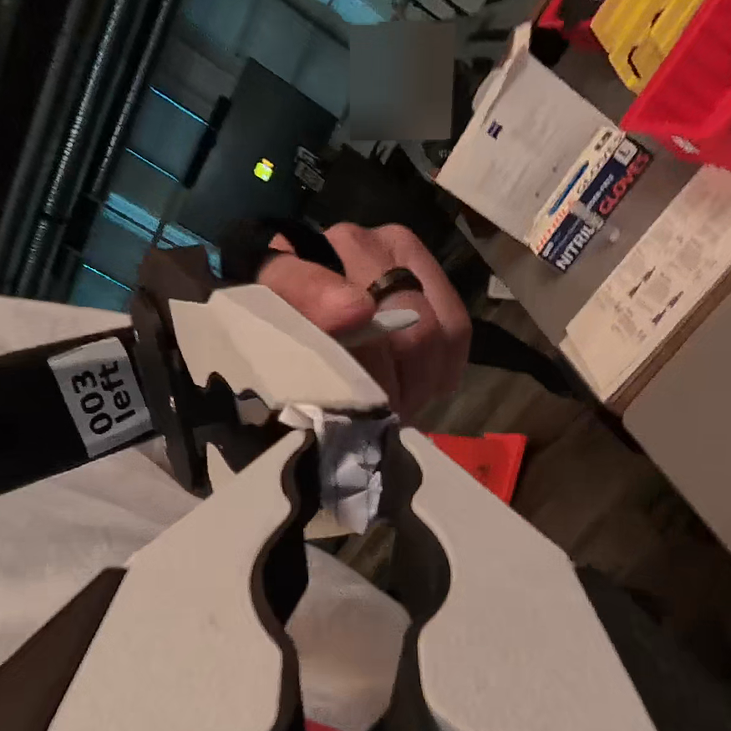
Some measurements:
1. In this photo, does the spot at (94, 320) lie less than 10 inches from the point the shot was taken from? Write 1 for yes and 0 for no.
0
2. Depth to the spot at (333, 216), please.
154.6 inches
3. At what distance from the camera does the spot at (296, 723) appear?
2.7 inches
4. I want to know how far the spot at (570, 52) is from the camera.
71.3 inches
5. Can you tell how far the spot at (729, 712) is from the camera?
2.7 inches
